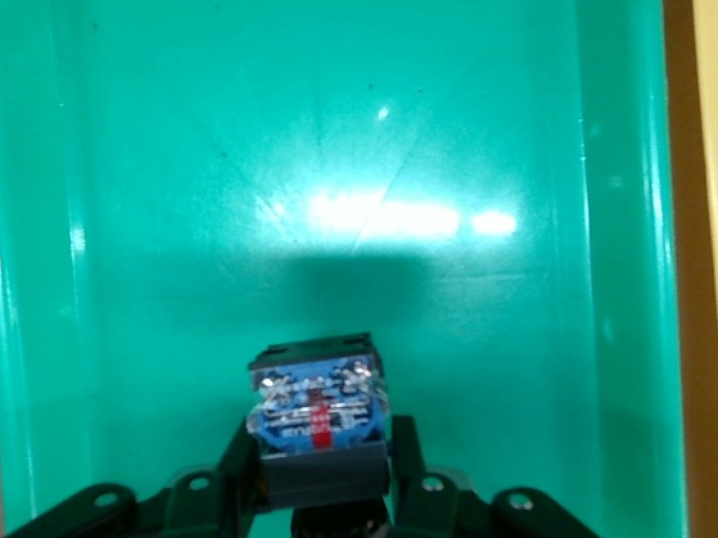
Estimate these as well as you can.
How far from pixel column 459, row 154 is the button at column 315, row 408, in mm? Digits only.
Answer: 118
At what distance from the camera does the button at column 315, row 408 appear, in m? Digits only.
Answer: 0.135
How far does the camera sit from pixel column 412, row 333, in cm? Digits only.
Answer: 20.3
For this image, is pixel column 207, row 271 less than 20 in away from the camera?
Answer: yes
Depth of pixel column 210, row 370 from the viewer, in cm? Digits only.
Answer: 20.6
